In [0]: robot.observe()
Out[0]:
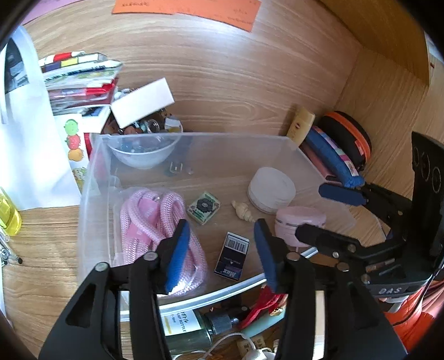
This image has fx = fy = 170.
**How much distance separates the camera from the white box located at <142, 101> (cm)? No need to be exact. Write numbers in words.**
seventeen centimetres

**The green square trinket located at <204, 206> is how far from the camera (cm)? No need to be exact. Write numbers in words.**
nineteen centimetres

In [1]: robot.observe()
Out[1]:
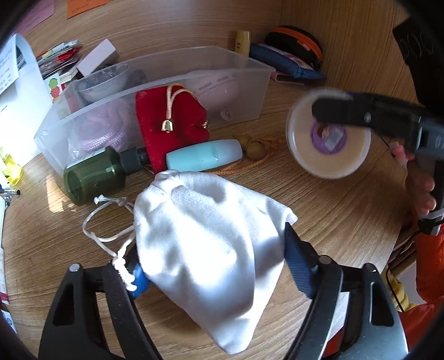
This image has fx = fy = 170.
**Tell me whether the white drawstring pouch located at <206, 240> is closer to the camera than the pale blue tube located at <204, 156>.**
yes

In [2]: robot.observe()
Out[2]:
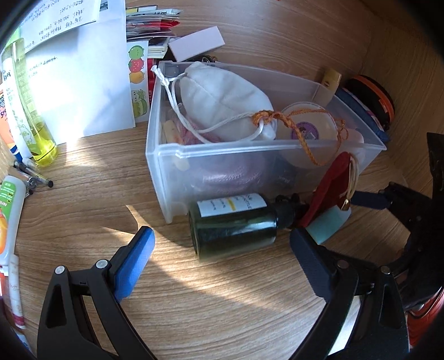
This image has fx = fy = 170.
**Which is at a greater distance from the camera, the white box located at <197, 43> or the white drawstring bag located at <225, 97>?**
the white box

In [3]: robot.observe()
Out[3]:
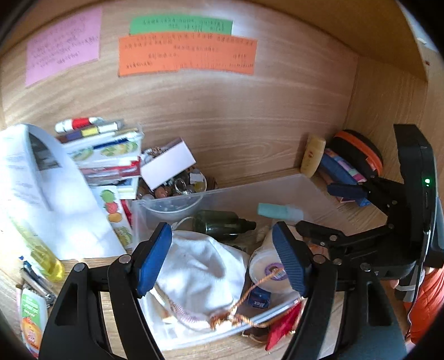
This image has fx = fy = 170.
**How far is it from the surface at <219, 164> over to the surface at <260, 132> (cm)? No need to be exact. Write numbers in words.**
ten centimetres

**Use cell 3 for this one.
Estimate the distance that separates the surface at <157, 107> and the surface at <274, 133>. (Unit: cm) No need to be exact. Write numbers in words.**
twenty-three centimetres

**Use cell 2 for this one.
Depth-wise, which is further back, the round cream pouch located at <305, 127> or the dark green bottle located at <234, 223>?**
the round cream pouch

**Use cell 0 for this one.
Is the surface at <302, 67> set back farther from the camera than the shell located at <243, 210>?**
yes

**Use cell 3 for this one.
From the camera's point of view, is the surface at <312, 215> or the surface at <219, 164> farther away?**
the surface at <219, 164>

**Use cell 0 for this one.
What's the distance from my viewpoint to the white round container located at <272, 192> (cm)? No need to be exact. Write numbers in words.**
twenty-two centimetres

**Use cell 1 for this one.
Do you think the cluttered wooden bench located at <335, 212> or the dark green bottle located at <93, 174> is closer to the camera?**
the dark green bottle

